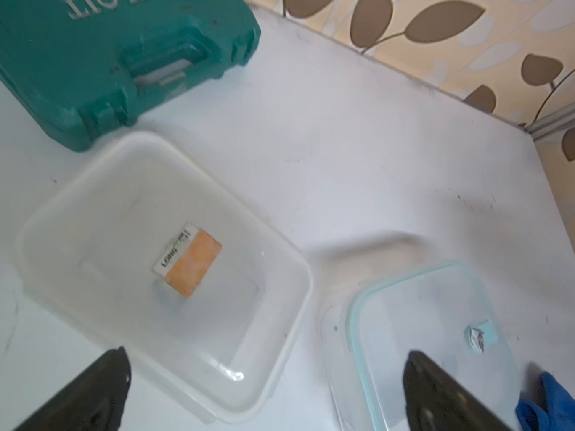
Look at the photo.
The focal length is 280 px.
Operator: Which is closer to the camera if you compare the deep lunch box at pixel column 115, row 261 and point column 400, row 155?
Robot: the deep lunch box at pixel column 115, row 261
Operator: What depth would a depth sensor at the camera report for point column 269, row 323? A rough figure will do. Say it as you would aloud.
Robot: two hundred seventy-three millimetres
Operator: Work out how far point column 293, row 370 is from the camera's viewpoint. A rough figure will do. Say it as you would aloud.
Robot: two hundred seventy millimetres
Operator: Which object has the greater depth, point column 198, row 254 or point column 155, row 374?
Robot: point column 155, row 374
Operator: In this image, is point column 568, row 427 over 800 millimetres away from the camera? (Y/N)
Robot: N
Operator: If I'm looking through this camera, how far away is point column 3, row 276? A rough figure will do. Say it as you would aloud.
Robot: one hundred ninety-one millimetres
